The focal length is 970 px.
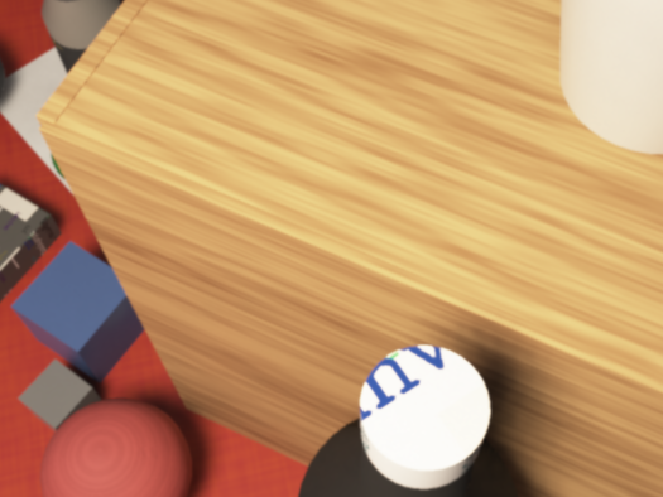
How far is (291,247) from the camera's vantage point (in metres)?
0.29

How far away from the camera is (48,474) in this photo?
18.28 inches

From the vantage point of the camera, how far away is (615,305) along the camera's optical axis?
0.27m

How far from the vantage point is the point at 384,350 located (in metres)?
0.32

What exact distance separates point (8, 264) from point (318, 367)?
0.27 metres

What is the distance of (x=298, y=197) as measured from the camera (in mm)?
286

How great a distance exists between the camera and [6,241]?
1.857 ft

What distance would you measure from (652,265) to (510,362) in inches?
1.94

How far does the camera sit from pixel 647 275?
0.886 feet

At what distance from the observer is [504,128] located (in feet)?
0.97

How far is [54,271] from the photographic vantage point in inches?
20.87

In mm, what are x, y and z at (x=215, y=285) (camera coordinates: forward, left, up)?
(347, 41, -13)

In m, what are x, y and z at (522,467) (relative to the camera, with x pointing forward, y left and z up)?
(0.359, -0.071, -0.082)

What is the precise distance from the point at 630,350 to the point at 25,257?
0.41m

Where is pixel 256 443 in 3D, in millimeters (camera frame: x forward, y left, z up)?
(530, 41, -106)
